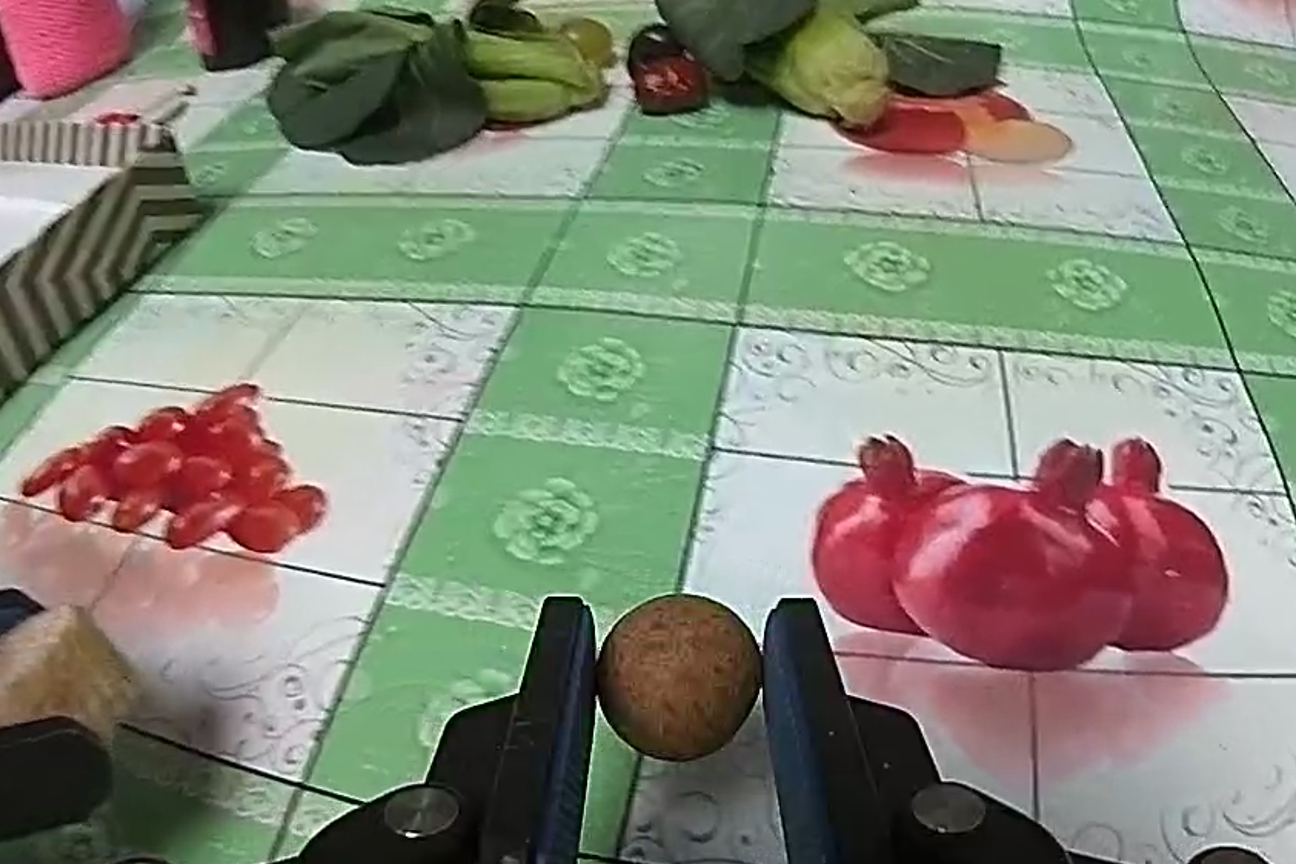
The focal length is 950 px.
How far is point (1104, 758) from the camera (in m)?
0.141
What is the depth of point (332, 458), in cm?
21.1
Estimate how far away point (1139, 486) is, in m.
0.188
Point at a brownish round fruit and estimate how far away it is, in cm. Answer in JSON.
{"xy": [674, 677], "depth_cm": 11.3}
